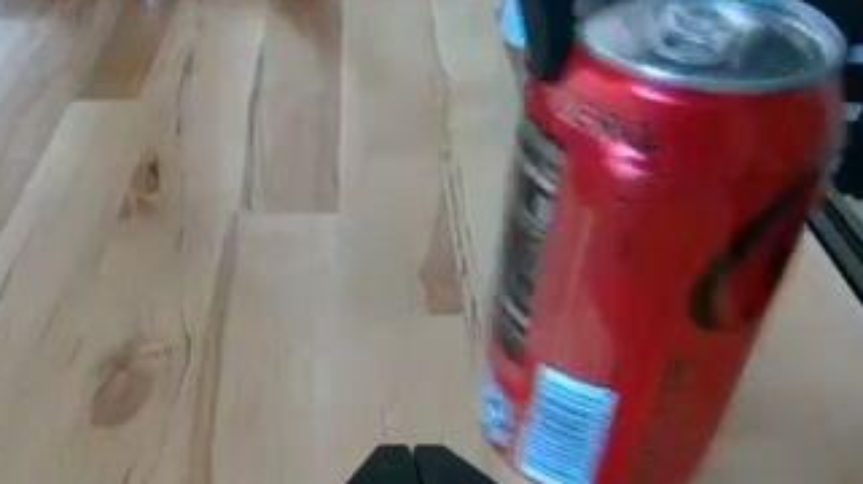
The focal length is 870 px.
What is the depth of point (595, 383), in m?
0.201
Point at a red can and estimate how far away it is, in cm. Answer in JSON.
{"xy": [681, 138], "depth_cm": 16.1}
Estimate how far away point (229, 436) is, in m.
0.259
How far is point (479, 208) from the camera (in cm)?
35.0
